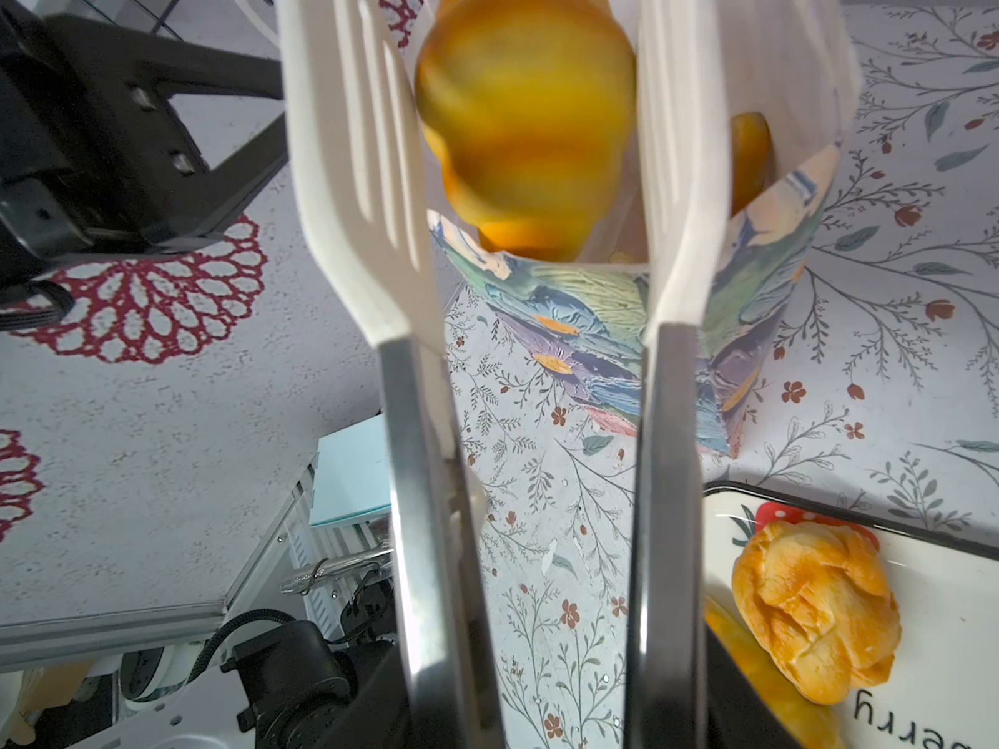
> I'm curious how wide the pale plaited pastry located at (815, 602) is. Report lengths in centimetres. Return JSON.
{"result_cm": 7.9}
> The pale plaited pastry located at (815, 602) is how far from the camera, in centimetres? Return JSON.
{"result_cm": 24.2}
